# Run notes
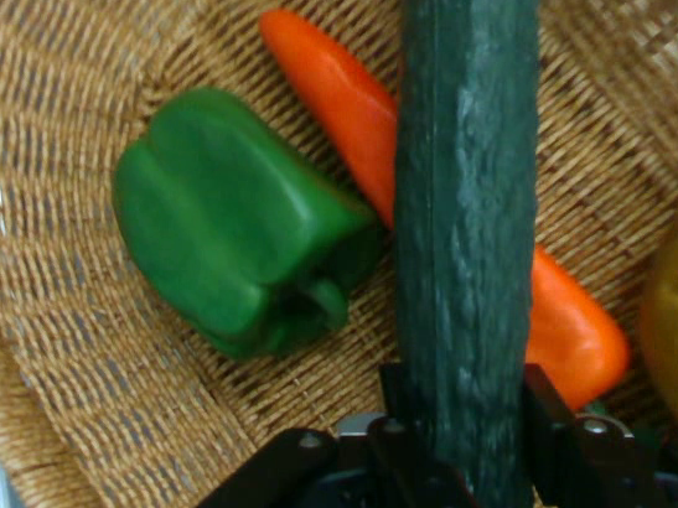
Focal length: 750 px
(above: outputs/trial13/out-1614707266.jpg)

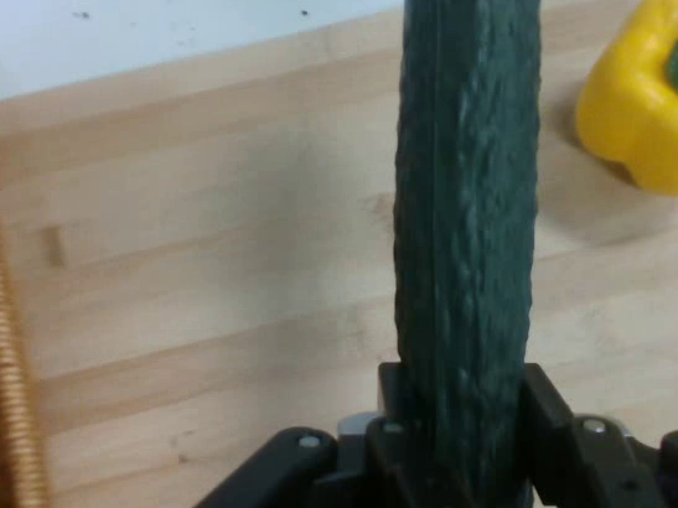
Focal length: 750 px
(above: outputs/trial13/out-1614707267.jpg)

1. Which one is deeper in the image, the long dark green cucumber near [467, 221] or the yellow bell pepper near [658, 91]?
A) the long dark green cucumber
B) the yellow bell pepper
B
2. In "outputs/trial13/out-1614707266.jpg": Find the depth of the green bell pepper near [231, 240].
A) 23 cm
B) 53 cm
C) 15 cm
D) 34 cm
A
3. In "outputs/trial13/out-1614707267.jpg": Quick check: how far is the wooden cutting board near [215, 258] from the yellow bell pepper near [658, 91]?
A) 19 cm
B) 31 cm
A
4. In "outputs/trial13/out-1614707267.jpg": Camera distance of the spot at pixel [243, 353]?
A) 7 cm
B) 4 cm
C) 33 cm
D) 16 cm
C
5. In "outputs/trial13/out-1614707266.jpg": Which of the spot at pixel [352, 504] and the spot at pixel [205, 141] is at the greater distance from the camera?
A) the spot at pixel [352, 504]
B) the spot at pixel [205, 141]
B
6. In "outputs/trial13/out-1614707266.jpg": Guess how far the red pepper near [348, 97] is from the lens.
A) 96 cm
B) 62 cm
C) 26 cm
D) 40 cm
C
